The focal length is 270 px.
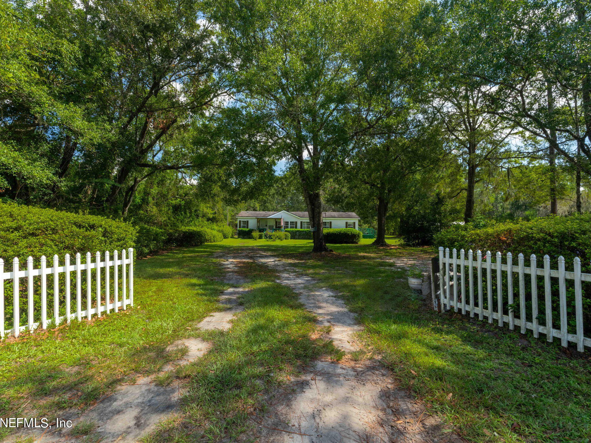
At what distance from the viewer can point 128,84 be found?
473 inches

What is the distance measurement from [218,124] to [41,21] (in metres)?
6.65

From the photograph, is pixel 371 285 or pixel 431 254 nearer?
pixel 371 285

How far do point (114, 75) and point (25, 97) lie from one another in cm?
476

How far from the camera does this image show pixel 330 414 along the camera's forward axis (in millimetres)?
2242

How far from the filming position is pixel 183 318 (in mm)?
4553

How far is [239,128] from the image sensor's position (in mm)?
11882

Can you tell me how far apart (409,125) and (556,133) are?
250 inches

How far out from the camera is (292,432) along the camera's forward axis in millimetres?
2034

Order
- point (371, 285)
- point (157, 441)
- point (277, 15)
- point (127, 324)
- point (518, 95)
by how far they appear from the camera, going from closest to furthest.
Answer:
point (157, 441) → point (127, 324) → point (371, 285) → point (518, 95) → point (277, 15)

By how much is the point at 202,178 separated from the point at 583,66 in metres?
15.2

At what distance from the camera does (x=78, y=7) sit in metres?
10.9

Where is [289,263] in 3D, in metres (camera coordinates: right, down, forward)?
(-0.28, 1.86, 12.08)

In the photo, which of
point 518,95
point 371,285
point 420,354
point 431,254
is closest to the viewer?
point 420,354

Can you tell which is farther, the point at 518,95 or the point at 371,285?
the point at 518,95

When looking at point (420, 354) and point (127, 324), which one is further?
point (127, 324)

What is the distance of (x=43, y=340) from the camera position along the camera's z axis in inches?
136

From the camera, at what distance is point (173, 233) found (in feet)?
61.9

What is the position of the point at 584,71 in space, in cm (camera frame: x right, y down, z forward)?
(843, -438, 807)

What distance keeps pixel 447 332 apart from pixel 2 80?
1215 cm

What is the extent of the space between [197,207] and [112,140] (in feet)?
43.6

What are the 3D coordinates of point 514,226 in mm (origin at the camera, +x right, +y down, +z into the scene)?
(3503, 78, 4392)

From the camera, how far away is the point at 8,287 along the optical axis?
11.8ft
